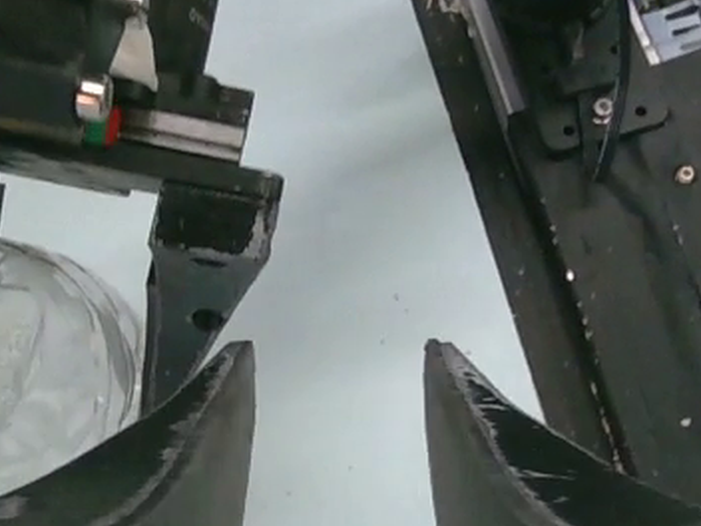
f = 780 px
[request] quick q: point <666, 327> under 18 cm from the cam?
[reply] No.
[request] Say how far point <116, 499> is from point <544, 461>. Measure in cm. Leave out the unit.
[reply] 4.7
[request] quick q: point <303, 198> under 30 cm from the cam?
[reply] No.
